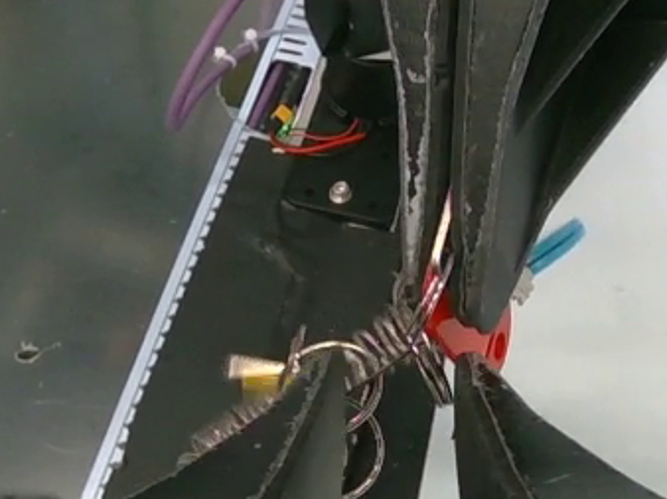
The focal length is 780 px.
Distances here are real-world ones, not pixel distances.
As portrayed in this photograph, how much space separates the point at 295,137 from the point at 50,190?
0.504 ft

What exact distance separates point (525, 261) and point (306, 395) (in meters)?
0.056

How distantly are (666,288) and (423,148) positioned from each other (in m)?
0.374

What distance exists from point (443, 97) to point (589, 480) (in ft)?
0.241

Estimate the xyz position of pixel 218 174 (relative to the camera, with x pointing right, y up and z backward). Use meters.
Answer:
(-0.071, 0.047, -0.494)

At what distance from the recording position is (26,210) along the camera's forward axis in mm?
481

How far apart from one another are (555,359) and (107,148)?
0.307 metres

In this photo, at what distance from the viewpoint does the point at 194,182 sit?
49.3 cm

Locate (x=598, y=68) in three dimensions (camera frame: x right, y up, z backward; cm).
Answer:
(5.5, 3.8, -15.6)

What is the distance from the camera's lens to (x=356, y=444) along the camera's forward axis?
0.410 meters

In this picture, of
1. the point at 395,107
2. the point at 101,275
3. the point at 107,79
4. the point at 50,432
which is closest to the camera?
the point at 50,432

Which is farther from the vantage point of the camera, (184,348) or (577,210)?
(577,210)

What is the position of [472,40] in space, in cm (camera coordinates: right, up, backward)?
(2.3, 3.4, -12.6)

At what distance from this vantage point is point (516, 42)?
0.123 metres

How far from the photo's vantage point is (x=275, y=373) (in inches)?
16.76

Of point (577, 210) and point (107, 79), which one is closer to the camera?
point (577, 210)

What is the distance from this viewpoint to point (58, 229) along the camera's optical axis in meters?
0.475

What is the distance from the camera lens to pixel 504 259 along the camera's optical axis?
0.463 ft

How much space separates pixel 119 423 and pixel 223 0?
12.58 inches

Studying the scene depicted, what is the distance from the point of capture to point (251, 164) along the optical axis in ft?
1.631

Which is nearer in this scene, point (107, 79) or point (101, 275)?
point (101, 275)

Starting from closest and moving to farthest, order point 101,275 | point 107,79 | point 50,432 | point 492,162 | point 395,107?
point 492,162 → point 50,432 → point 101,275 → point 395,107 → point 107,79

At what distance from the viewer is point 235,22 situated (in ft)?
1.861
